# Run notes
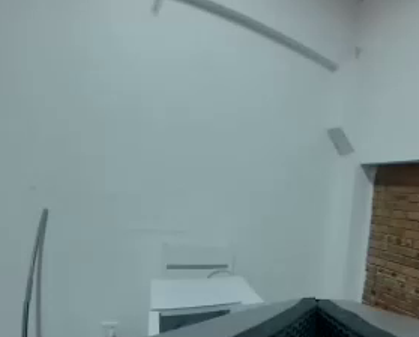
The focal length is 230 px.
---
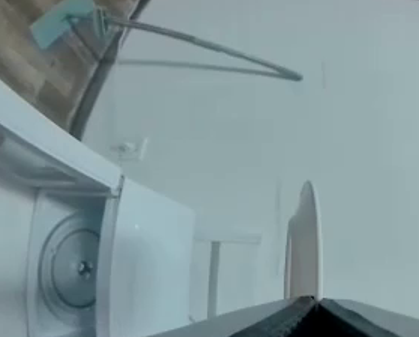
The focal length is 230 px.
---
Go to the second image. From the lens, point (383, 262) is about 45 cm away.
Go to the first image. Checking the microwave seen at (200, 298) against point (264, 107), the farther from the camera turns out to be point (264, 107).
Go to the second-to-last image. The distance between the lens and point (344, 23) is 142 cm.
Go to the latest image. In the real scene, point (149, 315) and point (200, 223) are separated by 30 cm, point to point.
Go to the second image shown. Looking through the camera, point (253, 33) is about 90 cm away.
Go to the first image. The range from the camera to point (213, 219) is 120 cm.
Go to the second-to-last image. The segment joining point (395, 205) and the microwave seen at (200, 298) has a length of 126 cm.
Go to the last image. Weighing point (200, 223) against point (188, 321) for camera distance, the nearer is point (188, 321).
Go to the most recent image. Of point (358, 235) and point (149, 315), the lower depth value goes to point (149, 315).
